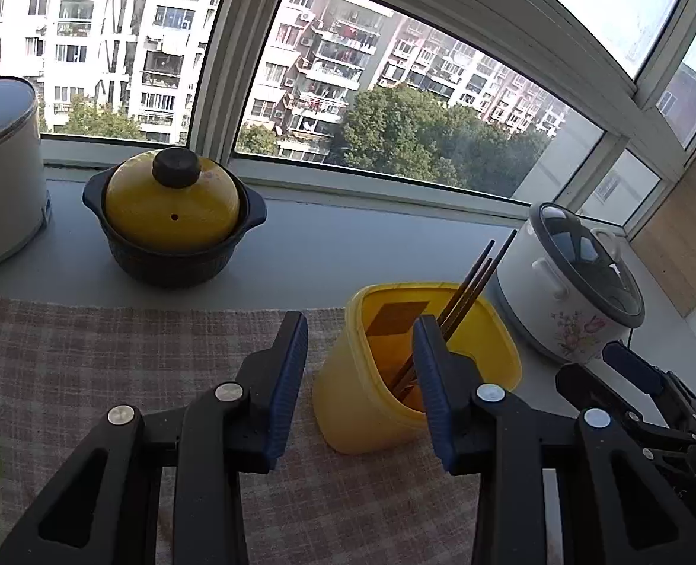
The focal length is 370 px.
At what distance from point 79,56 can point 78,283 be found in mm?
291

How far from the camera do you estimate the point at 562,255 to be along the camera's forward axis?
463 millimetres

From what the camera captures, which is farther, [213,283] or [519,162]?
[519,162]

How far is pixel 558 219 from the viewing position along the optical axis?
0.53 metres

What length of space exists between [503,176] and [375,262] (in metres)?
0.44

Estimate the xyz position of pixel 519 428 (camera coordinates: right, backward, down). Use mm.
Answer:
(36, -68, 33)

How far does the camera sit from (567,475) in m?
0.07

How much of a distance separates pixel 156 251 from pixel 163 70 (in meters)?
0.27

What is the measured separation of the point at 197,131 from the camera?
425 millimetres

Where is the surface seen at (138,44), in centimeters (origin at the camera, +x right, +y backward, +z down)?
(-26.8, -32.8, -28.5)

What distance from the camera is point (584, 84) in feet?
1.63

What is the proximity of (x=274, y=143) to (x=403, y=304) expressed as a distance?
0.35 meters

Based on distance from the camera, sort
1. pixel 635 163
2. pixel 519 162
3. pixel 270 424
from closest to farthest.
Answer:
pixel 270 424
pixel 519 162
pixel 635 163

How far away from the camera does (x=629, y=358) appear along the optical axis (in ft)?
0.67

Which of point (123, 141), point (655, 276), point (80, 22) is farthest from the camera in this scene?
point (655, 276)

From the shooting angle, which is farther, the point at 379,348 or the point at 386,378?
the point at 386,378

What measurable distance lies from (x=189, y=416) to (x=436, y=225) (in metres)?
0.63

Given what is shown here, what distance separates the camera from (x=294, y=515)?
0.27 metres

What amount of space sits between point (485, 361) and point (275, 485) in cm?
21.4

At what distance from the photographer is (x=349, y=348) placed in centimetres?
25.4

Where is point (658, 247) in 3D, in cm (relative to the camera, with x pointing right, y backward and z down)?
(126.6, -109.2, -8.7)

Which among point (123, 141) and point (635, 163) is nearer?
point (123, 141)

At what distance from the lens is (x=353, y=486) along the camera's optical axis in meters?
0.30
